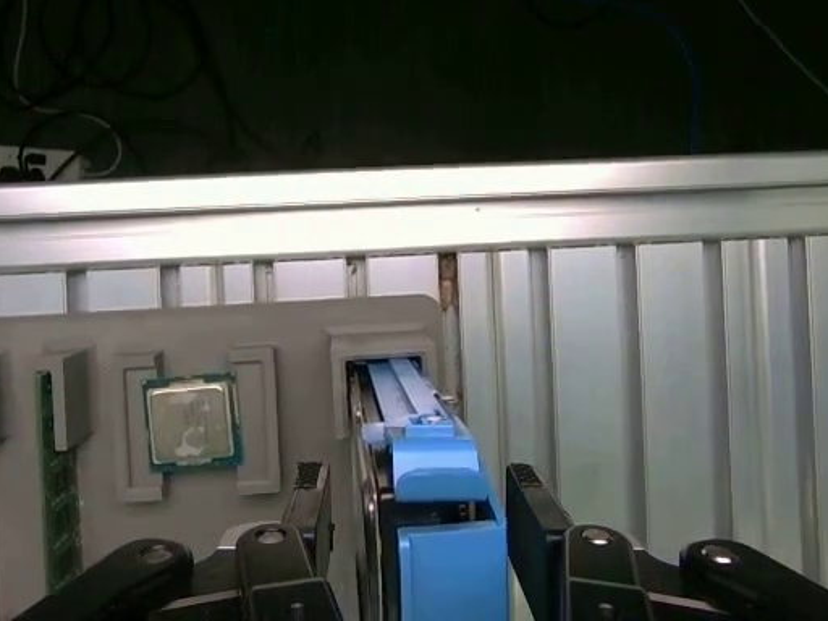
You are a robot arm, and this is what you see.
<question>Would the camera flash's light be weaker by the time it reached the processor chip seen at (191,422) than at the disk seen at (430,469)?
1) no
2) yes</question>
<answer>2) yes</answer>
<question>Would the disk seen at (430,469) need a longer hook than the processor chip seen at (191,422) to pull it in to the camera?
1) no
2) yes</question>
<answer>1) no</answer>
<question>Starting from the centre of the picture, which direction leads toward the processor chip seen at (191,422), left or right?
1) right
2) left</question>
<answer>2) left</answer>
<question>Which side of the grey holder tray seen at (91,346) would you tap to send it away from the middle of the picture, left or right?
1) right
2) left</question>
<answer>1) right</answer>
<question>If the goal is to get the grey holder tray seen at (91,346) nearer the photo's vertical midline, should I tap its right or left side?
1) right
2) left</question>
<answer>2) left</answer>
